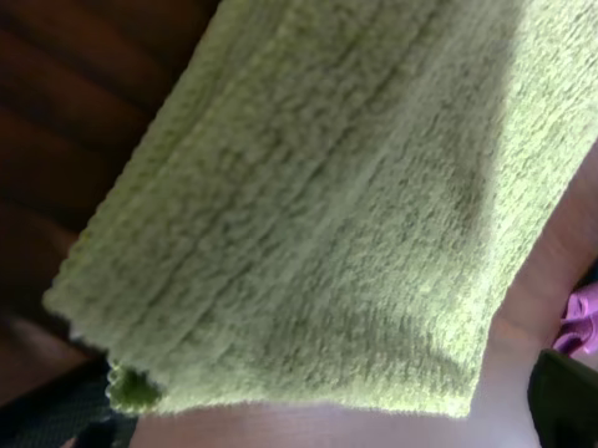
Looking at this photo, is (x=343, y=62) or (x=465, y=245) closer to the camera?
(x=343, y=62)

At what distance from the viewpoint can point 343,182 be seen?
0.07m

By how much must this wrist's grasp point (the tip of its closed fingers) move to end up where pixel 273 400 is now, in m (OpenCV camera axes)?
(-0.012, 0.002, -0.012)

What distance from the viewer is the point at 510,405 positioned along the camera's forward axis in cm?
38.4

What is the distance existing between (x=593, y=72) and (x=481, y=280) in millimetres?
79

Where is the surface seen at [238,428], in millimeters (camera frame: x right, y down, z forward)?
(-20, 68, 135)

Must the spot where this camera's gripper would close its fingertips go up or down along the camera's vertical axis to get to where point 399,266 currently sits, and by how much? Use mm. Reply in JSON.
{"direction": "up", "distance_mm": 23}

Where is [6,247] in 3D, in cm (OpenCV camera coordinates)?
(-5.0, 0.4, 7.4)

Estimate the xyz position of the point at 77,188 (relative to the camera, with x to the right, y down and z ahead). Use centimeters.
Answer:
(-4.0, -0.6, 7.6)

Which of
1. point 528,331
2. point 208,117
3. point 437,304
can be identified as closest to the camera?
point 208,117

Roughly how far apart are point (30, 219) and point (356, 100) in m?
0.06

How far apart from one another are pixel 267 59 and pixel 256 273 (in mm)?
34

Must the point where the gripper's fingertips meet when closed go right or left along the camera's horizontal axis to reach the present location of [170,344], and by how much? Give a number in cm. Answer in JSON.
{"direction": "left", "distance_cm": 2.8}

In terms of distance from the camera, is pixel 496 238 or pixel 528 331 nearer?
pixel 496 238

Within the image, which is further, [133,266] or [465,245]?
[465,245]

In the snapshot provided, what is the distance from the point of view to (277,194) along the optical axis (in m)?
0.07

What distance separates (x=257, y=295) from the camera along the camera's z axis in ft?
0.23

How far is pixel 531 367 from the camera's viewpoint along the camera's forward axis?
37.1 centimetres

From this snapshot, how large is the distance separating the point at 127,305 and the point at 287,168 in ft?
0.11

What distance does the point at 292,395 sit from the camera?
85mm

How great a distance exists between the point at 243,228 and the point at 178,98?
0.084 ft

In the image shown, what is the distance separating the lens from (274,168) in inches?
2.57

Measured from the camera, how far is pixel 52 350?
8.6 centimetres

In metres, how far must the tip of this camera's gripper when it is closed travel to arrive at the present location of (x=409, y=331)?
0.03

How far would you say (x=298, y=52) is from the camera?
0.06m

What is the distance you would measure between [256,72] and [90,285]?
4.1 centimetres

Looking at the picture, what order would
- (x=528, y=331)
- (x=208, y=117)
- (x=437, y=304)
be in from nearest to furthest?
(x=208, y=117) < (x=437, y=304) < (x=528, y=331)
